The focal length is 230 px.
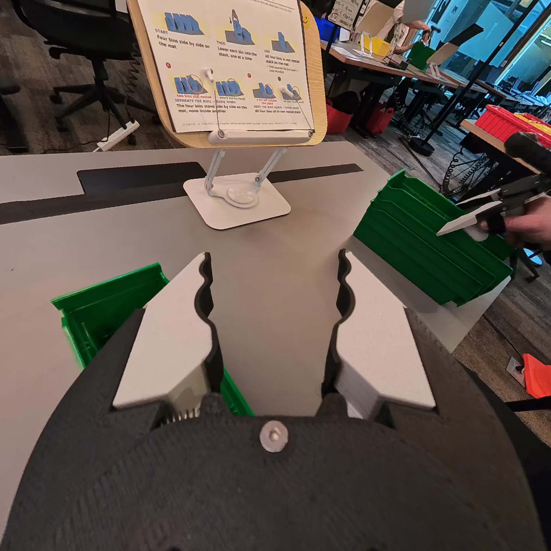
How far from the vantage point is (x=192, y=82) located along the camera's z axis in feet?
1.111

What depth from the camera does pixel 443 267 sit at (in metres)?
0.490

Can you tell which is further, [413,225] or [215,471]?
[413,225]

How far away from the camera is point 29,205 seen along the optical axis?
39.5cm

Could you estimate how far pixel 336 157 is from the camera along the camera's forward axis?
0.847 metres

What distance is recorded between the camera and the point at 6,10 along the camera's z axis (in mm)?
2211

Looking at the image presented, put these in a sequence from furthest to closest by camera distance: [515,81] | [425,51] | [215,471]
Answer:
[515,81] → [425,51] → [215,471]

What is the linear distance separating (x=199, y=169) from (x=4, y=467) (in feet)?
1.908

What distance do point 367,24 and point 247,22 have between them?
269.0 centimetres

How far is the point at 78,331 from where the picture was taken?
0.792 feet

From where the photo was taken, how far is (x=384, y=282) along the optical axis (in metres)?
0.534

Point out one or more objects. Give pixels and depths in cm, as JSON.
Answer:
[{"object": "single green bin", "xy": [110, 301], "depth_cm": 27.5}, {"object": "grey table", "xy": [268, 268], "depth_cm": 46.3}, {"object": "wooden board", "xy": [314, 75], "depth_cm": 46.3}, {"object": "dark strip", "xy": [134, 179], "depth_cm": 49.9}, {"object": "white stand", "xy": [238, 202], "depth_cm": 53.7}]

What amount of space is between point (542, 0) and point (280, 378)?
7.741 metres

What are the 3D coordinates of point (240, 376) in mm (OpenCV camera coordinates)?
(-51, 146, 333)

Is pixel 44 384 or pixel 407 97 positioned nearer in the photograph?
pixel 44 384

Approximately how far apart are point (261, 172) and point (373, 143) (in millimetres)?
3164

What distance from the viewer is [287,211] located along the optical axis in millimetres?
577

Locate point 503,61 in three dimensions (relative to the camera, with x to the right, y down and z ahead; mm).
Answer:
(4504, -4226, 4566)
